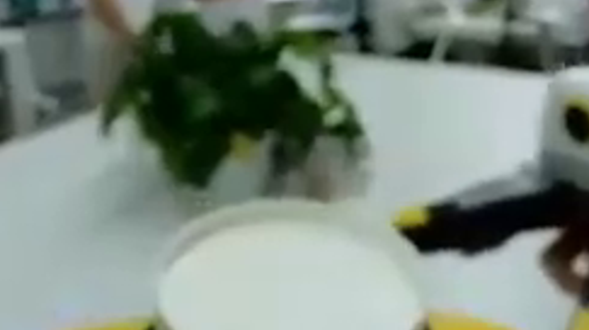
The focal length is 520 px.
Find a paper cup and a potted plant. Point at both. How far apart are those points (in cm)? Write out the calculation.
Paper cup: at (289, 302), depth ~ 8.8 cm
Potted plant: at (246, 103), depth ~ 73.0 cm
Gap in the image plane ~ 5.0 cm
Depth gap = 73.0 - 8.8 = 64.2 cm
Distance = sqrt(gap in the image plane**2 + depth gap**2) = sqrt(5.0**2 + 64.2**2) = 64.4 cm
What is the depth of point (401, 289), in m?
0.09
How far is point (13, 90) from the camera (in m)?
2.73
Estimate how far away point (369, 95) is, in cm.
148.3
